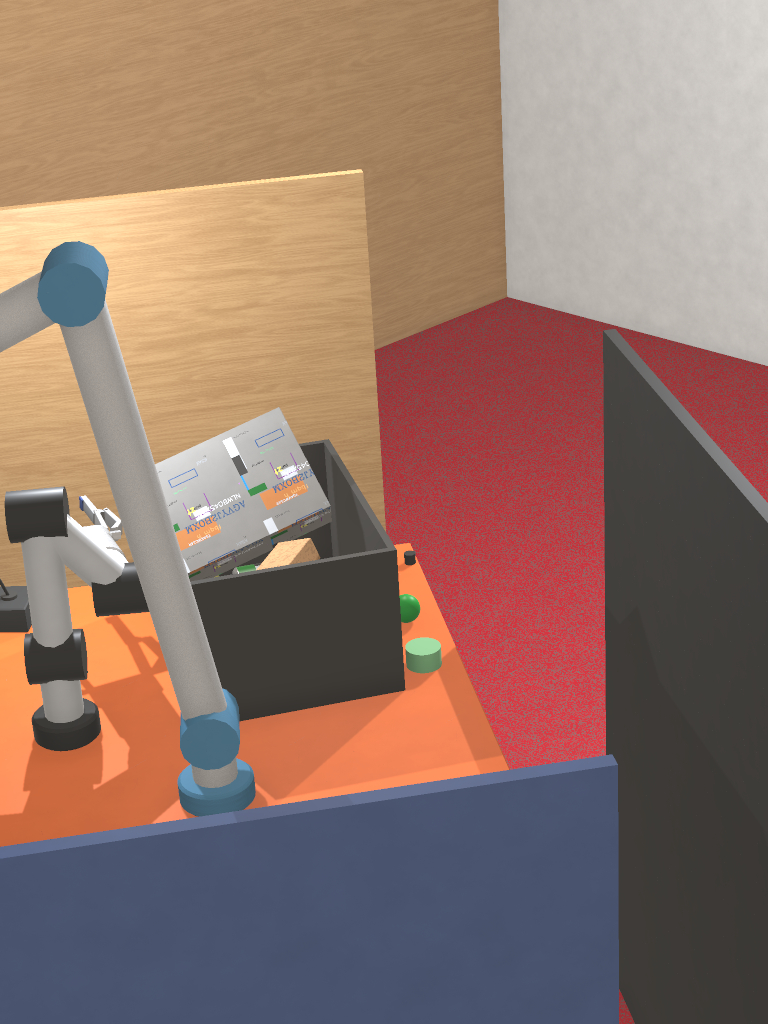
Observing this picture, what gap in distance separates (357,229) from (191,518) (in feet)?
2.307

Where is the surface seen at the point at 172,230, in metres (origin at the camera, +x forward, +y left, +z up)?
(3.055, 0.346, 0.460)

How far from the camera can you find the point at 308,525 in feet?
8.804

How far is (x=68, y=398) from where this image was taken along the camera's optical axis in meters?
3.144

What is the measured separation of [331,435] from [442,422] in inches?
101.93

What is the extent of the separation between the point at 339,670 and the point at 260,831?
28.66 inches

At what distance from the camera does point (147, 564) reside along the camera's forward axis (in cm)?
221.3

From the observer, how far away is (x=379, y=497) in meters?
3.326

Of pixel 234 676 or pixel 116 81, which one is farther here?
pixel 116 81

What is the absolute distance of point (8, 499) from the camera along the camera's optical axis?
2417 mm

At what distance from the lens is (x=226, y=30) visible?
5606 mm

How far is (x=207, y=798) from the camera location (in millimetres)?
2337

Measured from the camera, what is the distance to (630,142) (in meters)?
6.189

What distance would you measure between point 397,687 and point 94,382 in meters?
0.716

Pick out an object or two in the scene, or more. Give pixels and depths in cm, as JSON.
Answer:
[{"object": "box", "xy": [241, 495], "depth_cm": 266.0}]

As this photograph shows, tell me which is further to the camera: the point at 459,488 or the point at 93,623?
the point at 459,488

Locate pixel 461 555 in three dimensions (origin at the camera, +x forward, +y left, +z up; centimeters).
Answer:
(500.3, -20.7, -11.6)

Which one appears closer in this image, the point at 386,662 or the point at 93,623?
the point at 386,662
